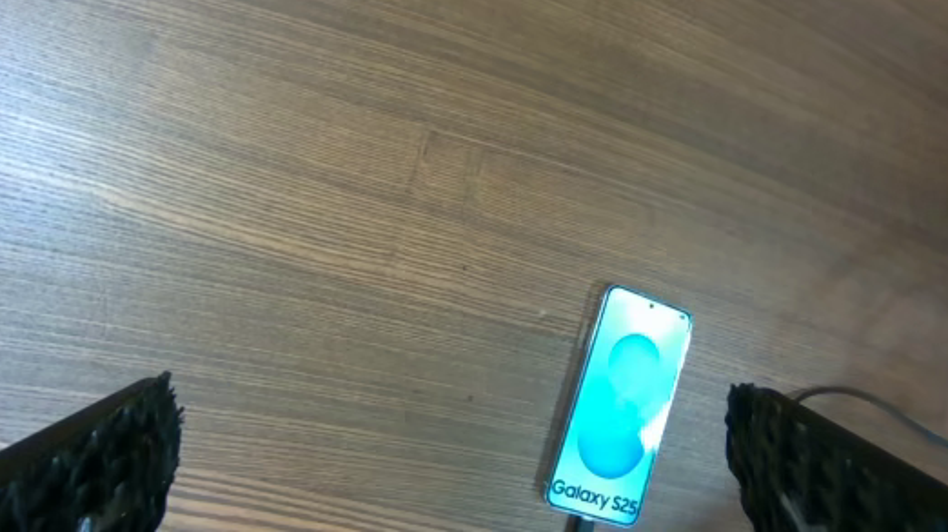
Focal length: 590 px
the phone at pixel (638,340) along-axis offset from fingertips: 24.3 centimetres
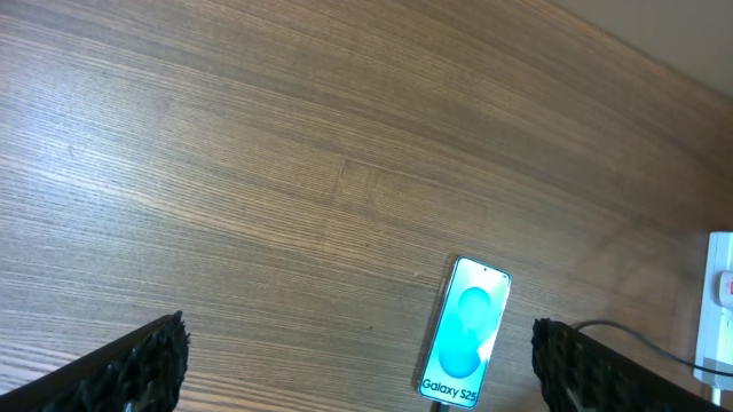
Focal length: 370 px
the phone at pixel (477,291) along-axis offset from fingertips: 24.3 centimetres
